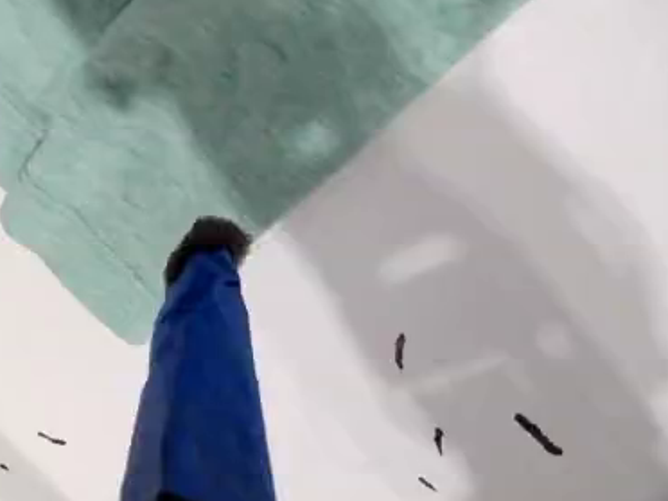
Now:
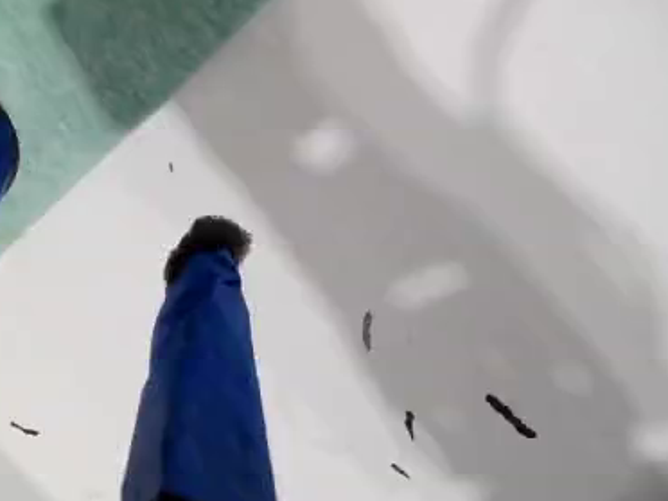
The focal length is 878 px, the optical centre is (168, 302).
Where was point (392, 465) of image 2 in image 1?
[419, 479]
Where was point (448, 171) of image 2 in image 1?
[485, 204]
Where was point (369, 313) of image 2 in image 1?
[402, 335]
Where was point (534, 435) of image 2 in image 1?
[560, 452]
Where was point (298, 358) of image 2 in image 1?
[330, 376]
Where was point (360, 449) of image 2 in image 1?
[387, 463]
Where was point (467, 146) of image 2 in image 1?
[505, 181]
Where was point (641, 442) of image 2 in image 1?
[662, 457]
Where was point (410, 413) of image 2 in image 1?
[439, 430]
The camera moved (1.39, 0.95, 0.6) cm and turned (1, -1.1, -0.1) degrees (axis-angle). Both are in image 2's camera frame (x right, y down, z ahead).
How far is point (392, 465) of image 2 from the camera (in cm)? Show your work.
In image 1: (419, 479)
Lens distortion: small
Without the rotation = (419, 479) rotated by (-1, 1.1, 0.1) degrees = (438, 497)
Parallax in x = 438 − 392 = 46 px
Pixels from centre = 438 − 168 = 270 px
Depth = (focal length × move right − pixels from centre × move ahead) / parallax = (878 × 1.39 − 270 × 0.6) / 46 = (1220.42 − 162) / 46 = 1058.42 / 46 = 23.0 cm
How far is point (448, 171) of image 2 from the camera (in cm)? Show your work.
In image 1: (485, 204)
Lens distortion: small
Without the rotation = (485, 204) rotated by (-1, 1.1, 0.1) degrees = (504, 219)
Parallax in x = 504 − 448 = 56 px
Pixels from centre = 504 − 168 = 336 px
Depth = (focal length × move right − pixels from centre × move ahead) / parallax = (878 × 1.39 − 336 × 0.6) / 56 = (1220.42 − 201.6) / 56 = 1018.82 / 56 = 18.2 cm
